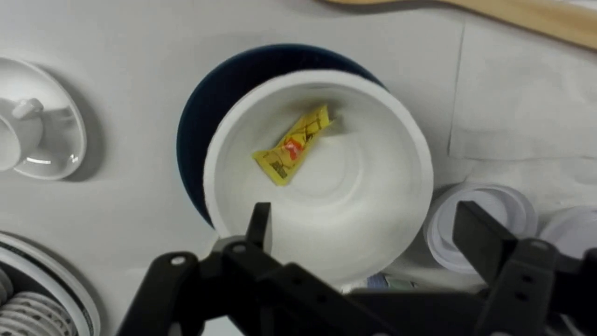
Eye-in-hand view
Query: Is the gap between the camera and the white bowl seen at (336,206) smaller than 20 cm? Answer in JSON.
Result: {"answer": false}
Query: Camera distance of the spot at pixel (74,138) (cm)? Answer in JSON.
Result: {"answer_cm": 33.0}
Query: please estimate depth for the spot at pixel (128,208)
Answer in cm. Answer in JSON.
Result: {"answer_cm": 37.5}
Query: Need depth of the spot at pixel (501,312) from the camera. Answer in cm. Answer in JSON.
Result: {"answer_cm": 7.6}
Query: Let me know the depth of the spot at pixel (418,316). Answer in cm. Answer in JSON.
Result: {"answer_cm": 8.7}
